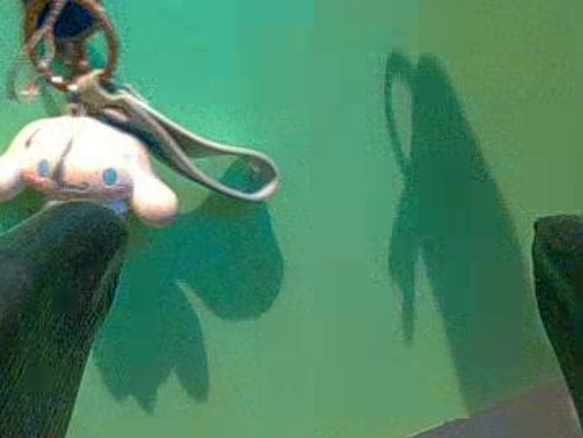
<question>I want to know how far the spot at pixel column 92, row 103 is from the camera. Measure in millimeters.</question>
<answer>Around 162 mm.</answer>
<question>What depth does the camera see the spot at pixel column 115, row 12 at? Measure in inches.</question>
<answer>Around 6.6 in.</answer>
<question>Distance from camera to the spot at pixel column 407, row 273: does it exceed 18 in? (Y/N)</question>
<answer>N.</answer>
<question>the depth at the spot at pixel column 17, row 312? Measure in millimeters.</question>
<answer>Around 68 mm.</answer>
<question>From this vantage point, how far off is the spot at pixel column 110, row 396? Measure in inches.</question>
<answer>Around 8.7 in.</answer>
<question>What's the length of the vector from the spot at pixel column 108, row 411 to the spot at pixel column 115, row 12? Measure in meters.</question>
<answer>Around 0.131 m.</answer>
